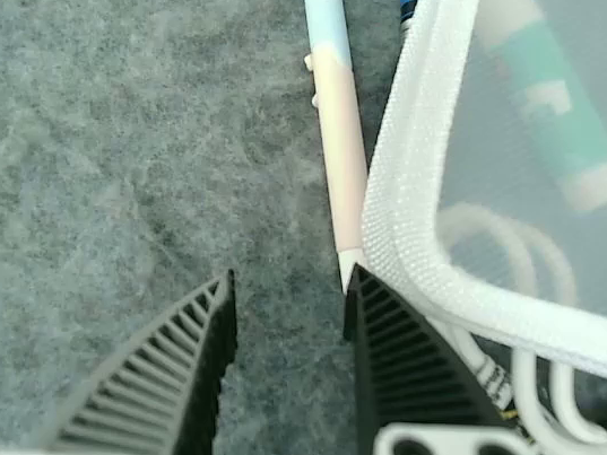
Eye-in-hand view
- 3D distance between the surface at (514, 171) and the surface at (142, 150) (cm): 13
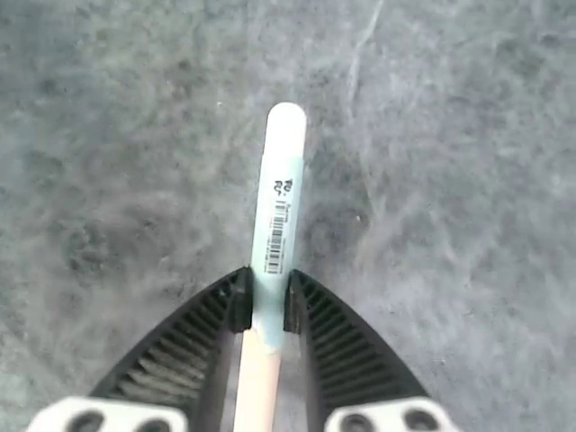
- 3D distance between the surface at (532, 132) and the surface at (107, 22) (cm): 15
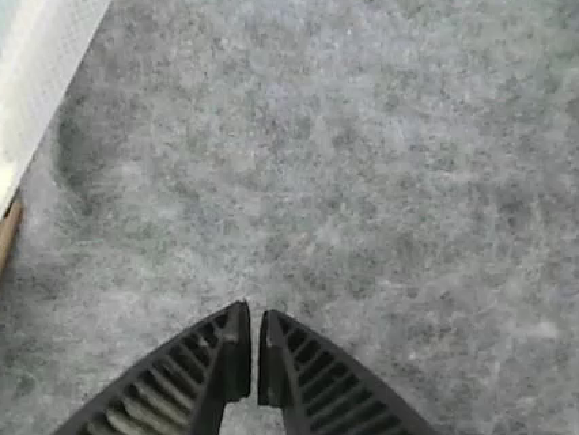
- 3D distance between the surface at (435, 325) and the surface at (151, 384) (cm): 6
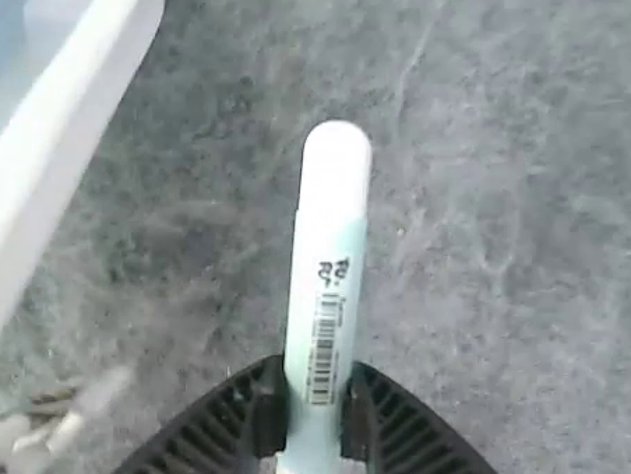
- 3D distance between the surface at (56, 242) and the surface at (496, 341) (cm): 18
